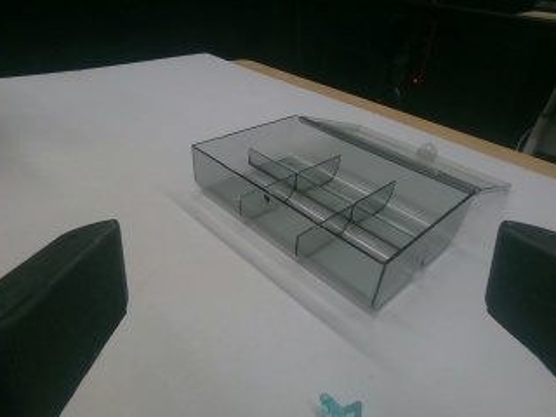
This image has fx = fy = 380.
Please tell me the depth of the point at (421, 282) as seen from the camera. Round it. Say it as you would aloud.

Twenty-five centimetres

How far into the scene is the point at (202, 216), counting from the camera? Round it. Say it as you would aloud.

Thirty centimetres

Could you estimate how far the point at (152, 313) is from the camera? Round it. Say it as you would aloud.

Twenty-one centimetres

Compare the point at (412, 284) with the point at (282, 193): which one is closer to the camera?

The point at (412, 284)

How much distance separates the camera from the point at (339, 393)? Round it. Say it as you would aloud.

Nineteen centimetres

